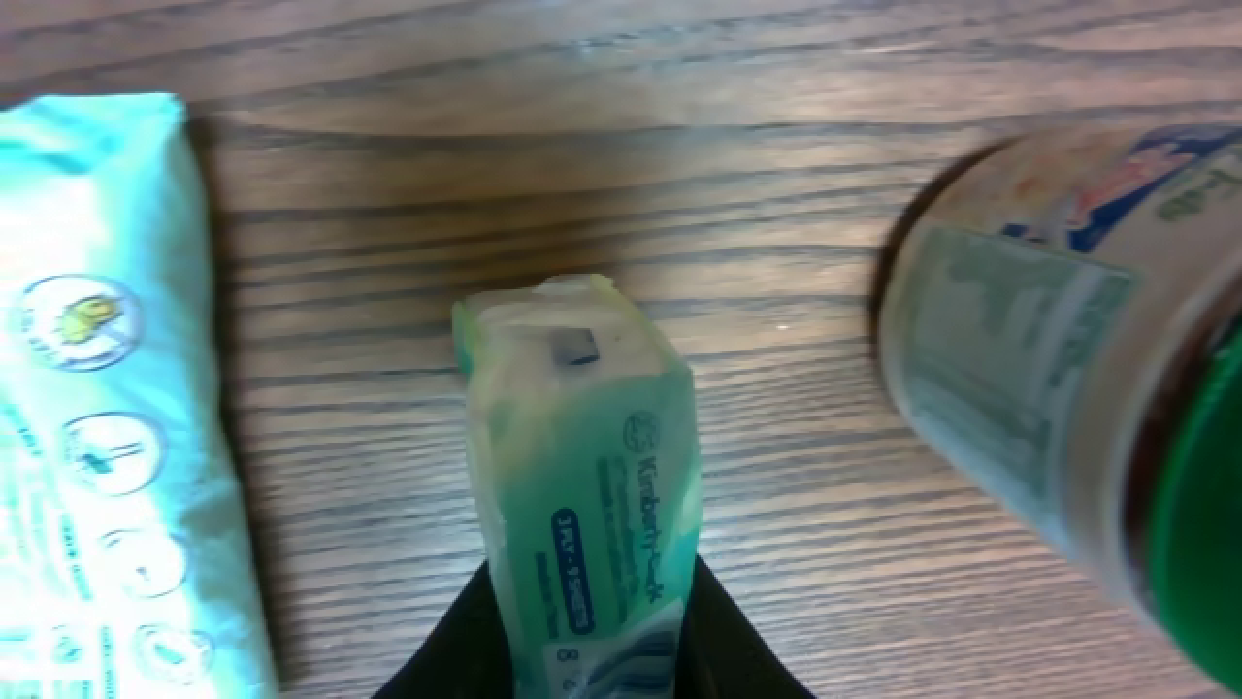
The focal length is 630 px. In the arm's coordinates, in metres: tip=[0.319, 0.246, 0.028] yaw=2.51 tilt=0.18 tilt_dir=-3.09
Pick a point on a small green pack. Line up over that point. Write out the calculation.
Small green pack: at (579, 457)
Where the gripper would land: (591, 468)
Gap right in the picture ≈ -0.007 m
Gap up in the picture ≈ 0.031 m
Picture right, in the arm's axes = (cos(yaw), sin(yaw)) = (cos(2.51), sin(2.51)) = (-0.807, 0.590)
Picture up, in the arm's axes = (-sin(yaw), cos(yaw)) = (-0.590, -0.807)
Move = gap right × picture right + gap up × picture up = -0.007 × (-0.807, 0.590) + 0.031 × (-0.590, -0.807) = (-0.013, -0.029) m
Target = tip + move = (0.319, 0.246) + (-0.013, -0.029) = (0.306, 0.217) m
Length of the move = √((-0.013)² + (-0.029)²) = 0.032 m
Already lined up (within 0.02 m)? 0.032 ≥ 0.02, so no
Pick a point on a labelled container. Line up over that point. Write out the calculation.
Labelled container: at (1029, 369)
Where the gripper would land: (591, 468)
Gap right in the picture ≈ 0.053 m
Gap up in the picture ≈ 0.035 m
Picture right, in the arm's axes = (cos(yaw), sin(yaw)) = (cos(2.51), sin(2.51)) = (-0.807, 0.590)
Picture up, in the arm's axes = (-sin(yaw), cos(yaw)) = (-0.590, -0.807)
Move = gap right × picture right + gap up × picture up = 0.053 × (-0.807, 0.590) + 0.035 × (-0.590, -0.807) = (-0.063, 0.003) m
Target = tip + move = (0.319, 0.246) + (-0.063, 0.003) = (0.256, 0.249) m
Length of the move = √((-0.063)² + 0.003²) = 0.063 m
Already lined up (within 0.02 m)? 0.063 ≥ 0.02, so no
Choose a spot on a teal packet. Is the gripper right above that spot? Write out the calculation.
Teal packet: at (98, 391)
Where the gripper would land: (591, 468)
Gap right in the picture ≈ -0.070 m
Gap up in the picture ≈ 0.031 m
Picture right, in the arm's axes = (cos(yaw), sin(yaw)) = (cos(2.51), sin(2.51)) = (-0.807, 0.590)
Picture up, in the arm's axes = (-sin(yaw), cos(yaw)) = (-0.590, -0.807)
Move = gap right × picture right + gap up × picture up = -0.070 × (-0.807, 0.590) + 0.031 × (-0.590, -0.807) = (0.038, -0.066) m
Target = tip + move = (0.319, 0.246) + (0.038, -0.066) = (0.357, 0.180) m
Length of the move = √(0.038² + (-0.066)²) = 0.076 m
Lined up (within 0.02 m)? 0.076 ≥ 0.02, so no
